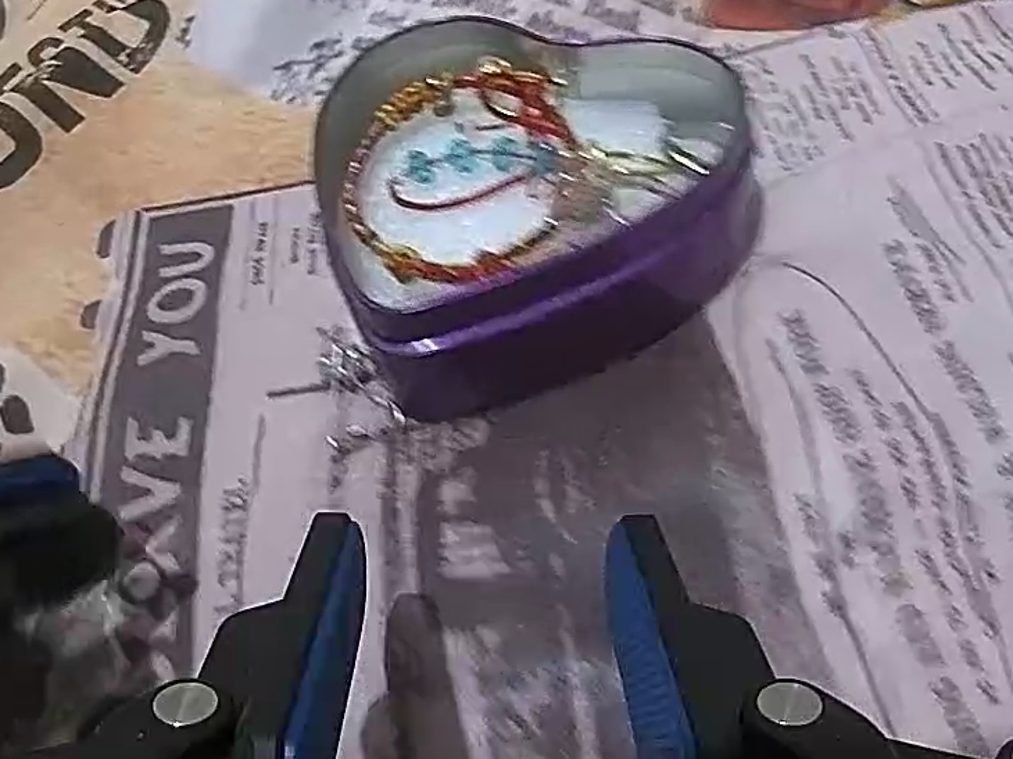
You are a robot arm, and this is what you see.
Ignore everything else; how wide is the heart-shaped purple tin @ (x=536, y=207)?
3.5 in
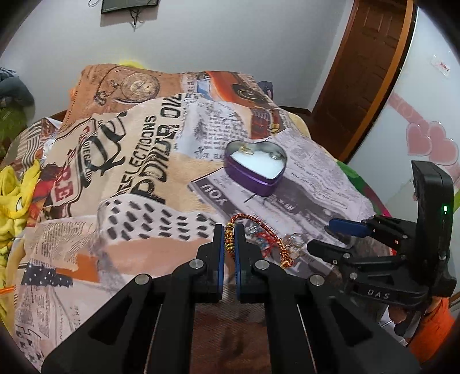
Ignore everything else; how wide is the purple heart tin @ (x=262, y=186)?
3.8 in
